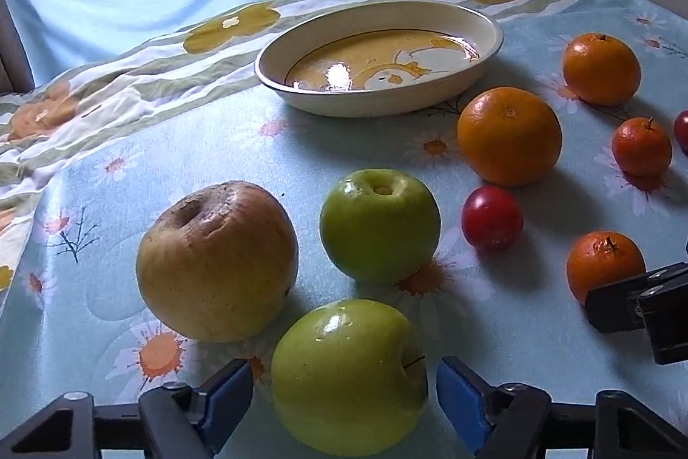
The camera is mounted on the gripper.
- Tell me how wide the green apple at 350,390 is.
[a] 50 millimeters
[b] 35 millimeters
[c] 71 millimeters
- a
- Using depth, how far is the wrinkled yellow apple at 218,258 from the green apple at 350,390?
[a] 126 millimeters
[b] 26 millimeters
[c] 44 millimeters
[d] 74 millimeters
- d
- Would the wrinkled yellow apple at 218,258 go between two walls 30 millimeters apart?
[a] No
[b] Yes
- a
- Which has the larger distance to the camera, the wrinkled yellow apple at 218,258 or the green apple at 350,390?
[a] the wrinkled yellow apple
[b] the green apple
- a
